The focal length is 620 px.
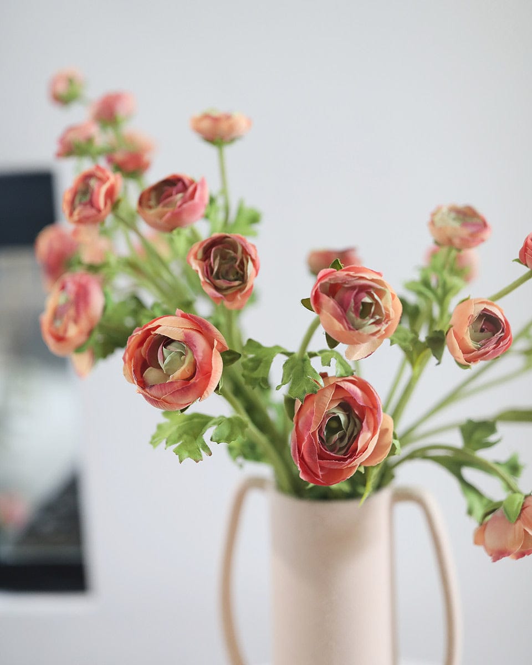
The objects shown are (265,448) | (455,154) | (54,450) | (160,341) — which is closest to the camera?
(160,341)

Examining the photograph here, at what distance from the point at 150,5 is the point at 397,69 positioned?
0.42m

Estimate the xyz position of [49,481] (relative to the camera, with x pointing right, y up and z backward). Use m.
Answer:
(-0.44, -0.30, -1.27)

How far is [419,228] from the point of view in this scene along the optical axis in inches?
38.2

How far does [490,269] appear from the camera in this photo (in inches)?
37.3

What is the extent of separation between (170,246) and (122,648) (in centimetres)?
91

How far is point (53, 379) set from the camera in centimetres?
124

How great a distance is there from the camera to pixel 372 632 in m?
0.55

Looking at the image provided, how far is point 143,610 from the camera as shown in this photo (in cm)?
118

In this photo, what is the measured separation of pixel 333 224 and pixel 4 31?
685 mm

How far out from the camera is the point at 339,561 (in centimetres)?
53

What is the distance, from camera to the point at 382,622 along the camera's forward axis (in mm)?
558

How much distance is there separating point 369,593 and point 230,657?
0.67 ft

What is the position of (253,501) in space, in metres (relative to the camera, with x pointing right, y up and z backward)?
(-0.02, -0.30, -1.09)

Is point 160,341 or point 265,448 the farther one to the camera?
point 265,448

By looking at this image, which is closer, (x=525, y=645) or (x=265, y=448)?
(x=265, y=448)

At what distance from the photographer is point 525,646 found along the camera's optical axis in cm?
100

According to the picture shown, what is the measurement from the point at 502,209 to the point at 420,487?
0.53m

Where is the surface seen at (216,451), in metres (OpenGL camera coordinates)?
(-0.09, -0.21, -1.09)

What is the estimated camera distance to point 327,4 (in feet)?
3.16

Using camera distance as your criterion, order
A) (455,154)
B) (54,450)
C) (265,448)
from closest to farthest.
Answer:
(265,448) < (455,154) < (54,450)

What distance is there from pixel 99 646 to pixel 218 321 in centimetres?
96

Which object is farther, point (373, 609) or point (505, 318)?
point (373, 609)
